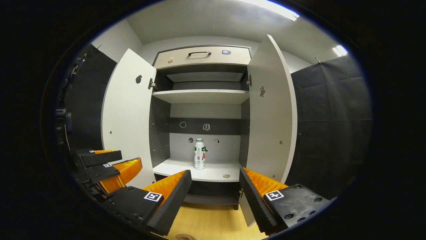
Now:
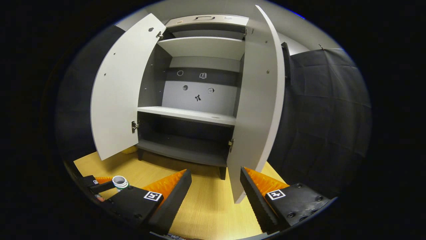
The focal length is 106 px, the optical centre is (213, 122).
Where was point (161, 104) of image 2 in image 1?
[170, 156]
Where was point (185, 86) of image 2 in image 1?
[191, 139]
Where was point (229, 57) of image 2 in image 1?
[231, 102]
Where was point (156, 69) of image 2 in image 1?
[158, 122]
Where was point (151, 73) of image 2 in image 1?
[155, 129]
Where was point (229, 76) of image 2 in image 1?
[232, 124]
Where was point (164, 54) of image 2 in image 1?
[161, 103]
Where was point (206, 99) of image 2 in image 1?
[212, 150]
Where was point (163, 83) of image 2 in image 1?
[168, 135]
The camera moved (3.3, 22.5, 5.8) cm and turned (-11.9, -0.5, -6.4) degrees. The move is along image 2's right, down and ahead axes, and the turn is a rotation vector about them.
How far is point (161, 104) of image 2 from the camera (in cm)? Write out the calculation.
Match in image 1: (170, 156)
Lens distortion: too large to triangulate
Estimated depth ≈ 67.0 cm
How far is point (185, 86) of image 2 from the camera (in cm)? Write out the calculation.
Match in image 1: (191, 139)
Lens distortion: too large to triangulate
Estimated depth ≈ 63.9 cm
